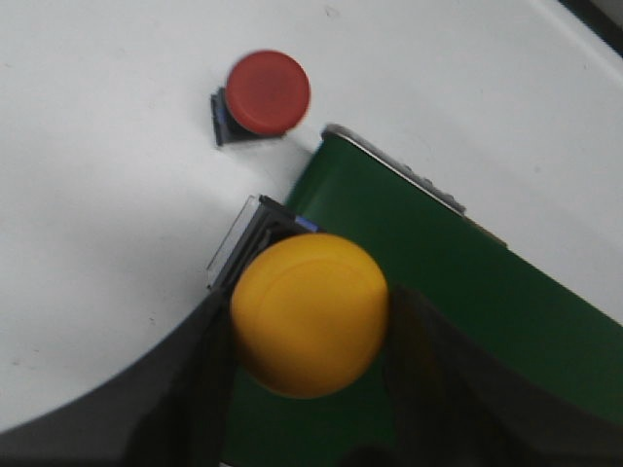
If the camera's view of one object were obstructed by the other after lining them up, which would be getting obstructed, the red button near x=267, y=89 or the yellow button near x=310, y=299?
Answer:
the red button
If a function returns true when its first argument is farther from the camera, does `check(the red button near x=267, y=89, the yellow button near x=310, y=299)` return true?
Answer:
yes
